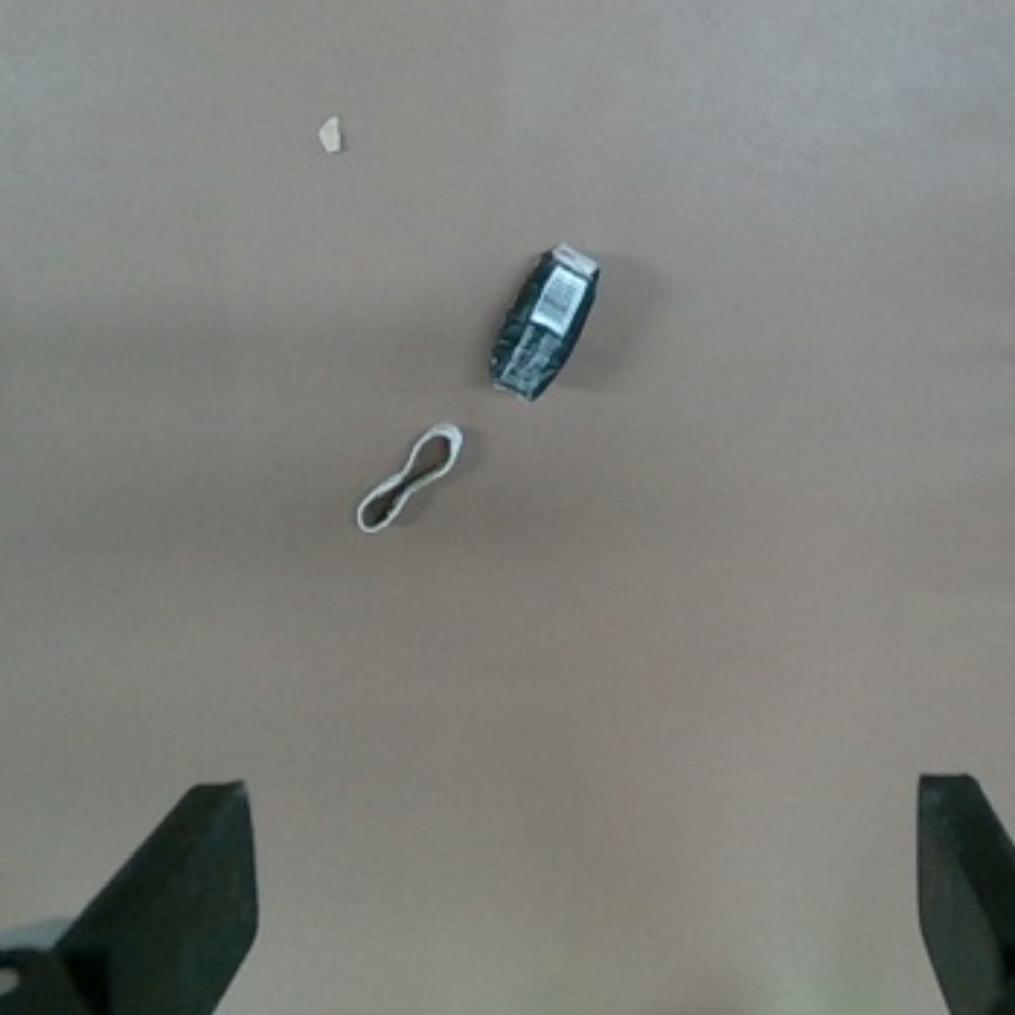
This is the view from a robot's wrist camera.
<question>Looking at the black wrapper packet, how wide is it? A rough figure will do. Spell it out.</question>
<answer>Four centimetres</answer>
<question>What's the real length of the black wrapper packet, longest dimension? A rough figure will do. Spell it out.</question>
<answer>Eight centimetres</answer>
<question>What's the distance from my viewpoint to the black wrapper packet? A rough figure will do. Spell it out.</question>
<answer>Fifty-six centimetres</answer>
